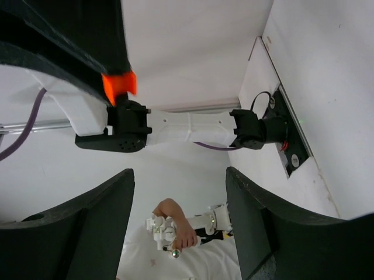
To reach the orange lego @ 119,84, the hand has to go left.
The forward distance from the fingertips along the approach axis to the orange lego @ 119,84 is 0.026 meters.
